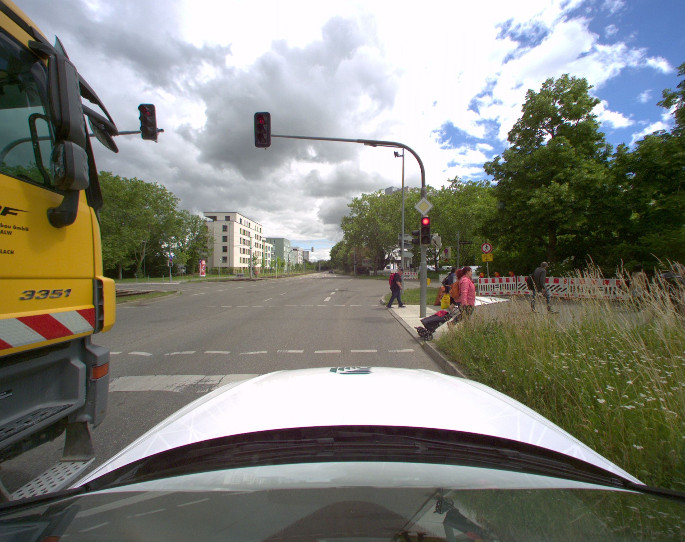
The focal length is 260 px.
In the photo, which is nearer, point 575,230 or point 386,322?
point 386,322

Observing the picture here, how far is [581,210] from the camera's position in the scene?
12.9 meters

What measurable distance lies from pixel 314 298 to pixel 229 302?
165 inches

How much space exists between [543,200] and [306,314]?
12.2m

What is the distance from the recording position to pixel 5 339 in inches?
48.7

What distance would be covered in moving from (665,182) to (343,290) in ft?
53.8

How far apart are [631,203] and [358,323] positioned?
1579 cm

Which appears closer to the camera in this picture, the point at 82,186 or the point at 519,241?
the point at 82,186

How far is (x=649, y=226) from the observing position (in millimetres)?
11388

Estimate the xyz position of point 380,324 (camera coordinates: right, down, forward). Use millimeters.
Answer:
(938, 1532, 7256)

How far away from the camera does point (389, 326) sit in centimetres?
694

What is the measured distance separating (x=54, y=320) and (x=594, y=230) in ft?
66.3

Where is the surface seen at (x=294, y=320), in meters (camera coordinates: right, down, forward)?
(-1.62, 1.55, 7.84)

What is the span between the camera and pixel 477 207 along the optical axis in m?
19.4

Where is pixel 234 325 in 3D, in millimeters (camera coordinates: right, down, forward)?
(-3258, 1577, 7379)

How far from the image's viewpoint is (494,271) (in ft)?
59.1

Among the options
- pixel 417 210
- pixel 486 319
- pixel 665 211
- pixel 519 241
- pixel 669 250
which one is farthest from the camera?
pixel 519 241

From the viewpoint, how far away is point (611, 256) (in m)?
12.1

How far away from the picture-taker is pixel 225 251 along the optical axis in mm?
71809

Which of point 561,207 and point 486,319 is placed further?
point 561,207

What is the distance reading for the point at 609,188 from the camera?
12539 millimetres

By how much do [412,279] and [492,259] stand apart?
19119 millimetres

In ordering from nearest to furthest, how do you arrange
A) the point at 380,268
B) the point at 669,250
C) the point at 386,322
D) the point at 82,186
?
the point at 82,186 < the point at 386,322 < the point at 669,250 < the point at 380,268
